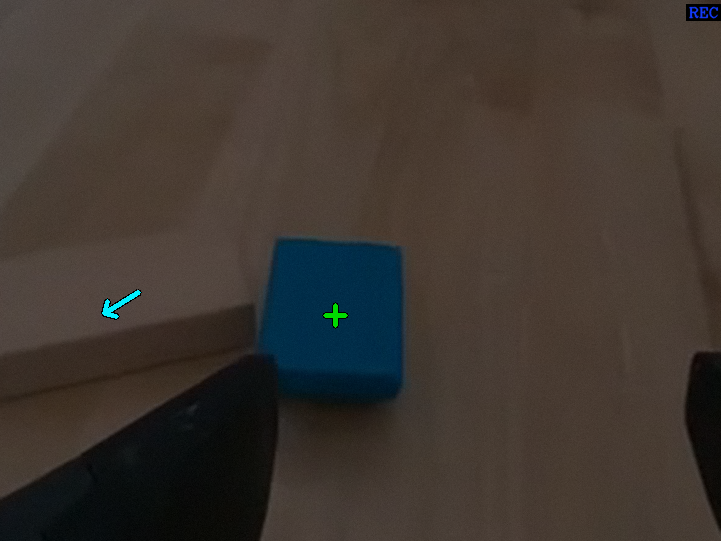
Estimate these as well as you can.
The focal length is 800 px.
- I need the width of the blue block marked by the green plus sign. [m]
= 0.030
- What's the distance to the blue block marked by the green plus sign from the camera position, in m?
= 0.166
